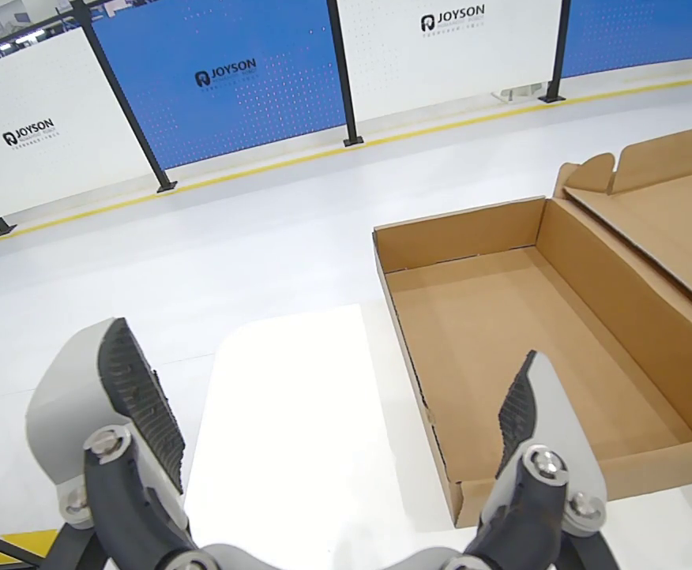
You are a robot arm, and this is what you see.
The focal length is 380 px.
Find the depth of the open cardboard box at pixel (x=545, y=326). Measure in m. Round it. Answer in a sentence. The distance between the camera and the open cardboard box at pixel (x=545, y=326) comes out to 0.4 meters.
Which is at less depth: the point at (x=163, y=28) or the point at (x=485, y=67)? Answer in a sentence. Of the point at (x=163, y=28) and the point at (x=485, y=67), the lower depth value goes to the point at (x=163, y=28).
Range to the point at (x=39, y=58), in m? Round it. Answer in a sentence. Along the camera's viewing axis, the point at (x=39, y=58) is 2.1 meters out.
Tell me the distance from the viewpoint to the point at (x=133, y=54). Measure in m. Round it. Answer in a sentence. Looking through the camera, the point at (x=133, y=54) is about 2.2 meters away.
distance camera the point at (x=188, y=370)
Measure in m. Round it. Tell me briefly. The point at (x=188, y=370) is at a depth of 1.3 meters.
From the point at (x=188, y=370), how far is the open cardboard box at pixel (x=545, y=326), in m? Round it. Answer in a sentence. Measured in 3D, the distance from the point at (x=188, y=370) to the open cardboard box at pixel (x=545, y=326) is 1.2 meters.
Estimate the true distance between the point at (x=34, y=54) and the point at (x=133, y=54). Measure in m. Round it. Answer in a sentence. distance from the point at (x=34, y=54) to the point at (x=133, y=54) is roughly 0.6 meters
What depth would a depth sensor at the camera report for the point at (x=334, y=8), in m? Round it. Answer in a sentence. As far as I can tell, the point at (x=334, y=8) is 2.3 meters from the camera.
